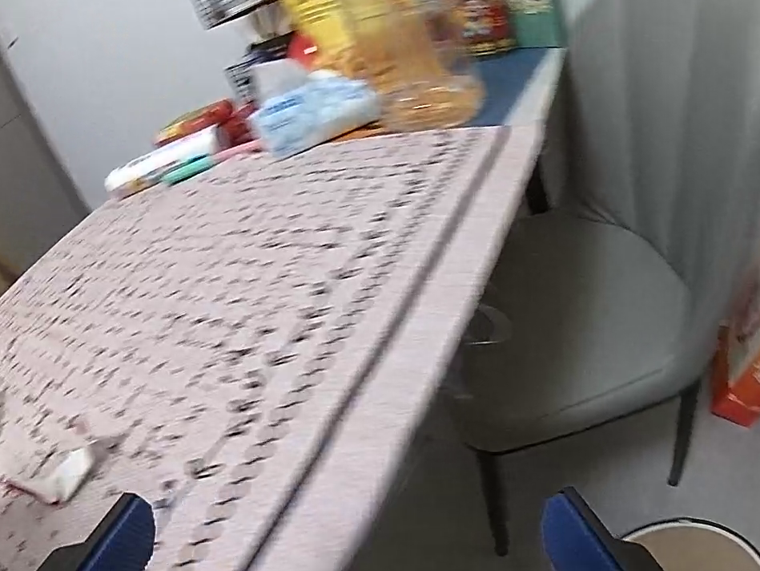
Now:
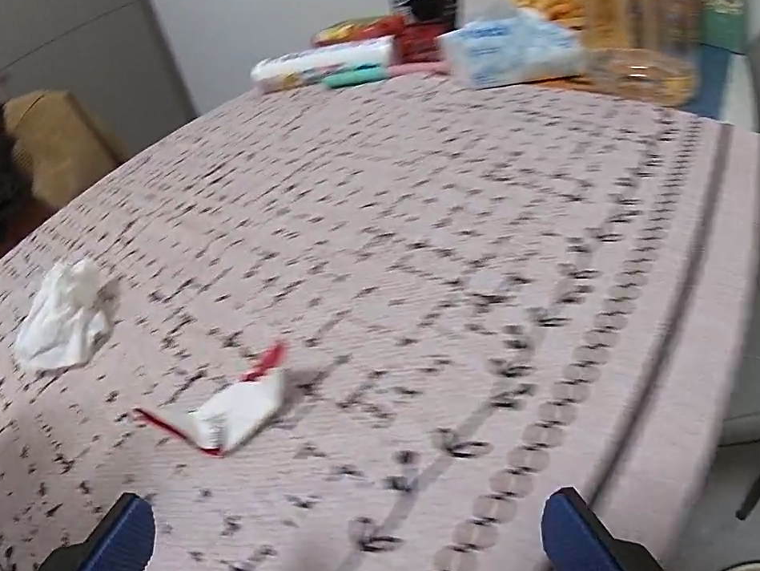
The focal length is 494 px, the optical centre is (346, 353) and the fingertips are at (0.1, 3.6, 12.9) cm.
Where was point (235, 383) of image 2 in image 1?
[71, 453]
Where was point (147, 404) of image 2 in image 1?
[19, 480]
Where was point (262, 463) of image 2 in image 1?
[86, 505]
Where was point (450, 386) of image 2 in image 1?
[201, 427]
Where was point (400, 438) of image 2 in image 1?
[166, 471]
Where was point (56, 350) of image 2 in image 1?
out of view
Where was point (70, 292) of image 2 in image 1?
out of view
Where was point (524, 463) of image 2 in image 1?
[243, 475]
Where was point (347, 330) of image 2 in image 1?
[142, 400]
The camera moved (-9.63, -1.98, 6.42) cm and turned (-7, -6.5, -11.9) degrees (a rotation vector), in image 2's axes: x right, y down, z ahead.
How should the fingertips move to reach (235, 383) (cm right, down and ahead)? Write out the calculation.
Same point in image 1: (71, 453)
Lens distortion: too large to triangulate
Estimated depth ~ 23.3 cm
Right of the camera = (x - centre x) * depth / focal length = (235 - 346) * 23.3 / 494 = -5.2 cm
Down from the camera = (y - centre y) * depth / focal length = (383 - 353) * 23.3 / 494 = 1.4 cm
Offset = (right, down, depth) - fingertips = (-5.2, 1.4, 23.3) - (0.1, 3.6, 12.9) = (-5.3, -2.2, 10.4) cm
Between the fingers? no
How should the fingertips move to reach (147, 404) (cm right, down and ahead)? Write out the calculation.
Same point in image 1: (19, 480)
Lens distortion: too large to triangulate
Estimated depth ~ 24.4 cm
Right of the camera ~ -10.4 cm
Down from the camera ~ 2.7 cm
Offset = (right, down, depth) - fingertips = (-10.4, 2.7, 24.4) - (0.1, 3.6, 12.9) = (-10.5, -0.9, 11.5) cm
Between the fingers? no
